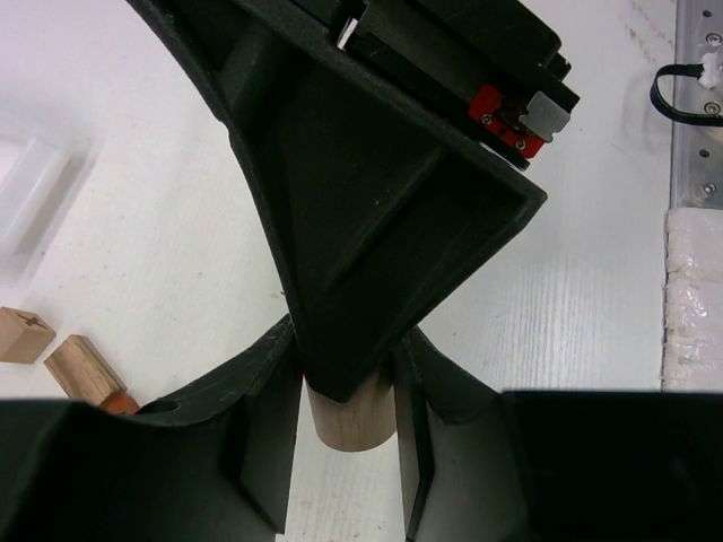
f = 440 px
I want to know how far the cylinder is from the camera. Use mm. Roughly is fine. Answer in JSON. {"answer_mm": 132}
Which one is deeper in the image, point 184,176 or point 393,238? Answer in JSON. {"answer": "point 184,176"}
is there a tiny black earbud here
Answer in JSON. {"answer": false}
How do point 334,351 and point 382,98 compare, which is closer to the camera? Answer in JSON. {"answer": "point 382,98"}
